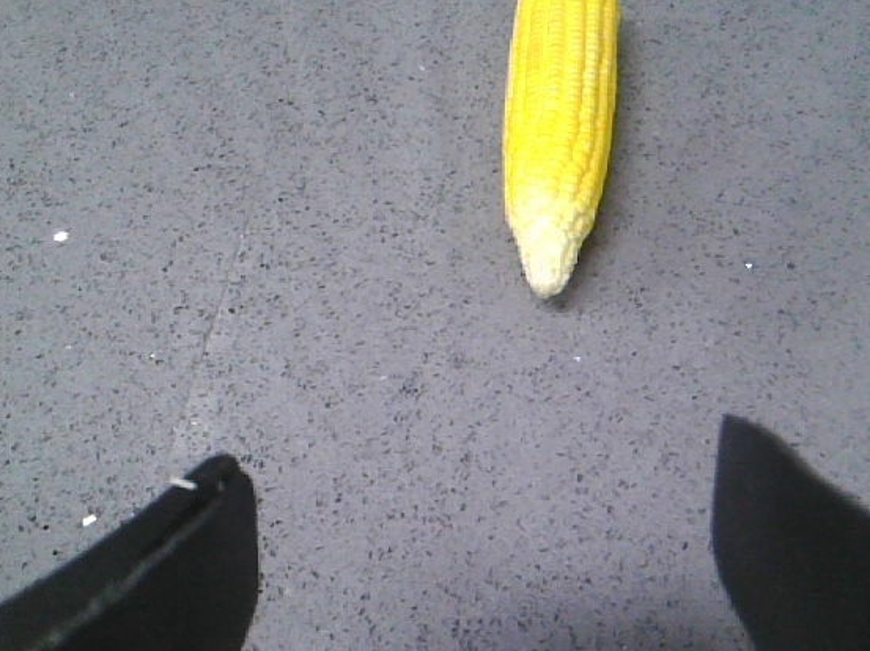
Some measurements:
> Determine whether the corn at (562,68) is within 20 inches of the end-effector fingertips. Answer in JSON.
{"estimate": true}
